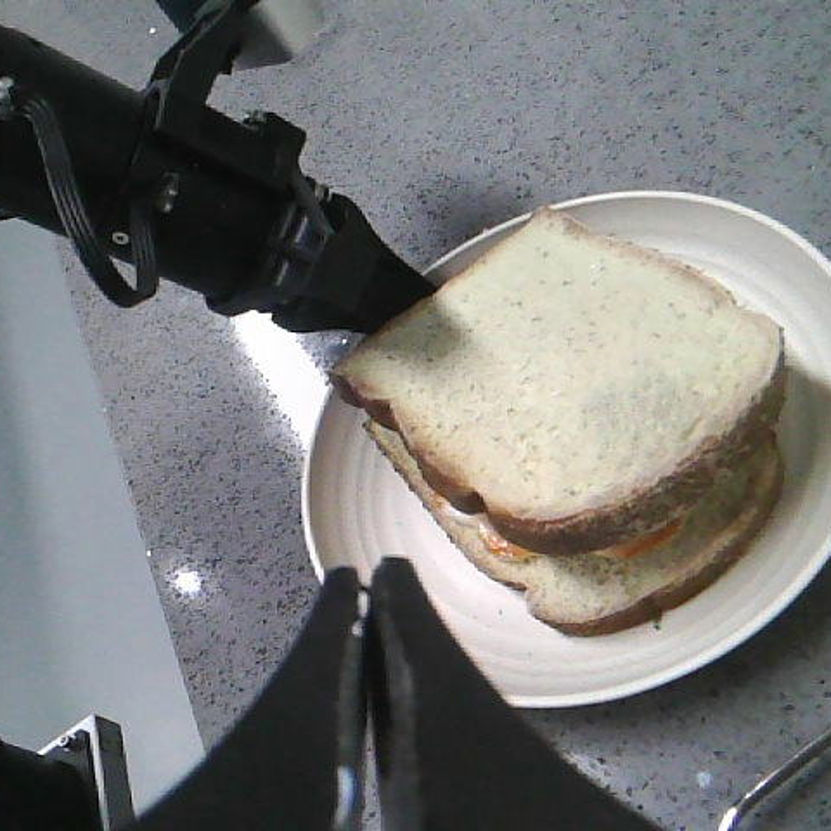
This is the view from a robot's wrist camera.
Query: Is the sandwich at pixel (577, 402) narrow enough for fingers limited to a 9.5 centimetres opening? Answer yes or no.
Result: no
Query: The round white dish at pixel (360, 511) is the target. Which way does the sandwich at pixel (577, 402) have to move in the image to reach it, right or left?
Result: left
